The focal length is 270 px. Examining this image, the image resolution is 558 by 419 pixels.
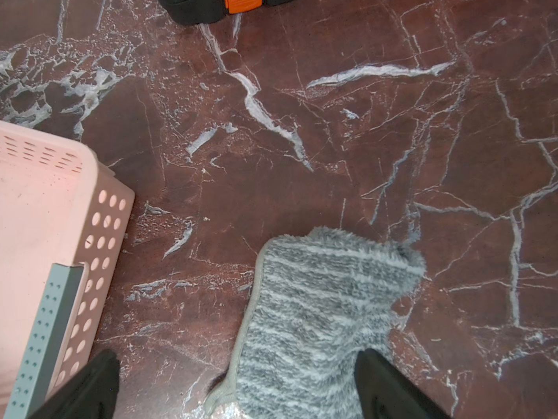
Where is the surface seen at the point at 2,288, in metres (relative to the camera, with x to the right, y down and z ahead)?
(-0.236, 0.063, 0.191)

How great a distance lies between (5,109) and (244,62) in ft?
0.78

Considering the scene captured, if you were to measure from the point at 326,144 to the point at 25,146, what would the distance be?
0.23 meters

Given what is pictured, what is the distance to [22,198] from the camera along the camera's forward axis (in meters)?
0.20

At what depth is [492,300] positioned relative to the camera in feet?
0.78

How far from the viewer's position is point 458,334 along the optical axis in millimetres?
229

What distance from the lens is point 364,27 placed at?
0.27m

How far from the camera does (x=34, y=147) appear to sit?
15.1 cm

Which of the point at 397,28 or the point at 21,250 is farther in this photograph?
the point at 397,28

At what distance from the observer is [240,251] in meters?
0.22

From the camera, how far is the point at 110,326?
200 mm

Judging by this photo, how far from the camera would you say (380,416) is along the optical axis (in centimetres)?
8.8

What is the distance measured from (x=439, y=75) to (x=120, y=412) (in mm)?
379

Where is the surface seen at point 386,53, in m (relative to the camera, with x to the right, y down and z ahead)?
(0.095, -0.133, 0.263)

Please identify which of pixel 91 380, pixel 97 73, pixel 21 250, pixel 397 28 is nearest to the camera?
pixel 91 380

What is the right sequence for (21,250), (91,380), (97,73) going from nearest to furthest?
1. (91,380)
2. (21,250)
3. (97,73)

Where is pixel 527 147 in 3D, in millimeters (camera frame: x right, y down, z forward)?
(203, -48, 260)

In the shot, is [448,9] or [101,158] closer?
[101,158]

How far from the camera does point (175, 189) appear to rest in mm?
224

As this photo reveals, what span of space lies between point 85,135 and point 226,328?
0.683ft

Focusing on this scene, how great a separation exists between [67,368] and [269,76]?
271 mm

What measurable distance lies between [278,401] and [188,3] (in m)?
0.29
